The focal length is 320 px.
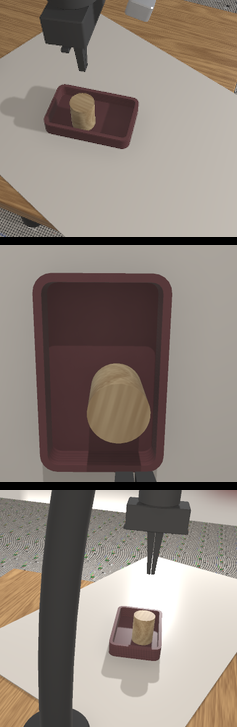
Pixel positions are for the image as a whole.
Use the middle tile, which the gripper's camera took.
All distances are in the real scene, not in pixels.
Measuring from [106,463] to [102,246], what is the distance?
0.168 meters

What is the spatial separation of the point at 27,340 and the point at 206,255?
5.98 inches

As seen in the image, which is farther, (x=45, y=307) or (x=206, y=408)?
(x=206, y=408)

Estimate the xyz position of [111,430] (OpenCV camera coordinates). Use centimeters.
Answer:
(-0.5, 4.4, 21.1)

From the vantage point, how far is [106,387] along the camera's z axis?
0.204 meters

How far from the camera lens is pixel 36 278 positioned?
0.796ft

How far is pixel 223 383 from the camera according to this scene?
268mm

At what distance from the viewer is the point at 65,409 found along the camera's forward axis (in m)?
0.265

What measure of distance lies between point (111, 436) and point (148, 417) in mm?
28

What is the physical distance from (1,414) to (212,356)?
0.182 m

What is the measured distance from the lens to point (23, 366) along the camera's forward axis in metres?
0.258

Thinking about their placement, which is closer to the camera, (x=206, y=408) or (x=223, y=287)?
(x=223, y=287)

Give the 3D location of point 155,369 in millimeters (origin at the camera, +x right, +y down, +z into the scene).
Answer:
(30, 5, 257)

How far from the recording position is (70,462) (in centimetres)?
25.7

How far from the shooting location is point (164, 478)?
0.287 m

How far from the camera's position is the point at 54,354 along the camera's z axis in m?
0.254
